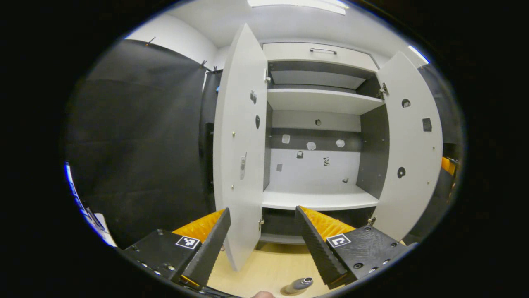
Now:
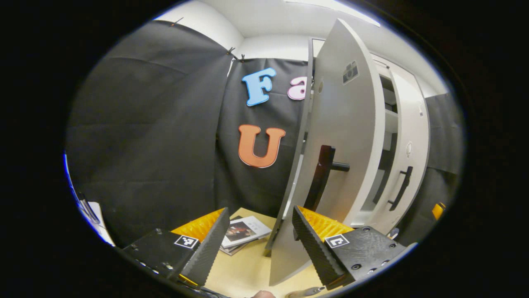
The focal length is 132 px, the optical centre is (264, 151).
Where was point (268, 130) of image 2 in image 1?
hidden
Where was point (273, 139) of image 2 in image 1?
hidden
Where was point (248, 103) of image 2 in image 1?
hidden
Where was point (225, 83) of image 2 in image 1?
[202, 95]
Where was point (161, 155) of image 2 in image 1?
[152, 165]
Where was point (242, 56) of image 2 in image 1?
[214, 68]
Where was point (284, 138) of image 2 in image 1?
hidden
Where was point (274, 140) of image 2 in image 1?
hidden
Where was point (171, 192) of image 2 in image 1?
[165, 199]
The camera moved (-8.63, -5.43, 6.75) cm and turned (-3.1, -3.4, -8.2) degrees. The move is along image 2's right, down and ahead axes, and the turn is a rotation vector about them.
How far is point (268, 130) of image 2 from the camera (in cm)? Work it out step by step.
In image 1: hidden, so can't triangulate
Estimated depth ≈ 85.5 cm
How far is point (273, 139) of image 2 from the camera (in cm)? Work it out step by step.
In image 1: hidden, so can't triangulate
Estimated depth ≈ 85.5 cm
